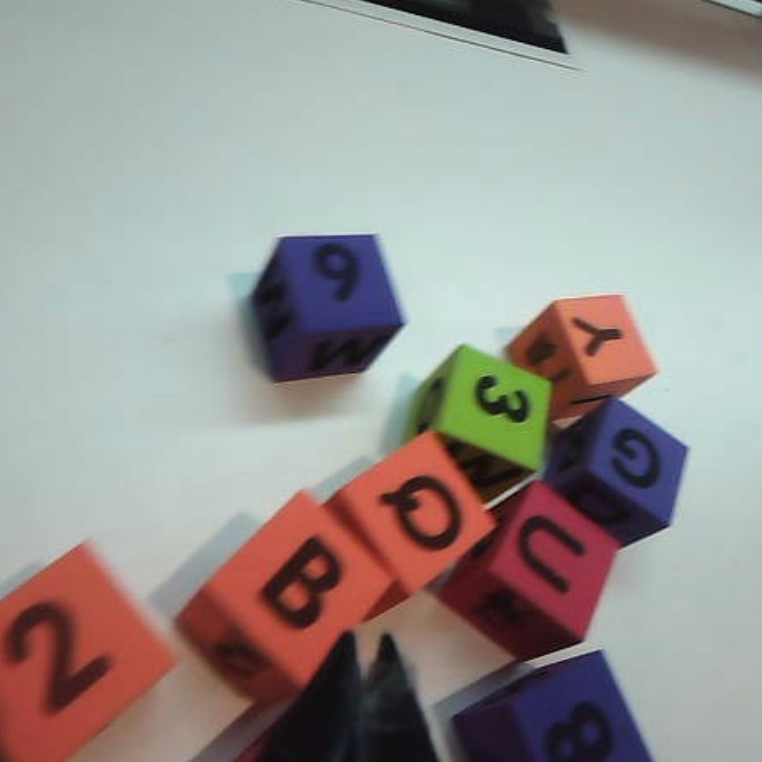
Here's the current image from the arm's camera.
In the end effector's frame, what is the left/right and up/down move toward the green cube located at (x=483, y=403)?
Aligning the claw with the green cube located at (x=483, y=403) in the gripper's frame takes 2.7 cm right and 11.3 cm down.

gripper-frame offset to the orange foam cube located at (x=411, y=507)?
Shift 0.4 cm left, 12.8 cm down and 18.1 cm forward.

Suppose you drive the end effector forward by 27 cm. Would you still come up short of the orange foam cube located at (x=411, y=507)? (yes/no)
No

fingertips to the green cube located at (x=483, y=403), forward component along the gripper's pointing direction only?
Around 23.7 cm forward.

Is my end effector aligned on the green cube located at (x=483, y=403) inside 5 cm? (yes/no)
No

